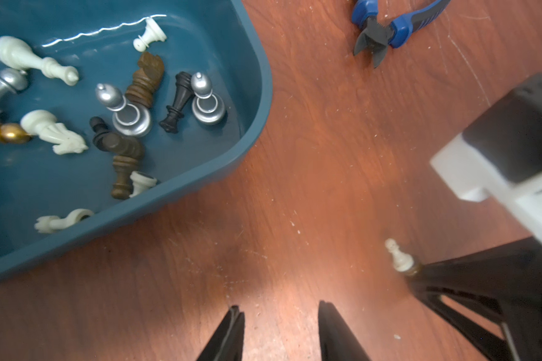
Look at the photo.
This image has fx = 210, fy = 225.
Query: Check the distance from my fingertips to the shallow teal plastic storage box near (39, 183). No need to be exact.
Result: 19 cm
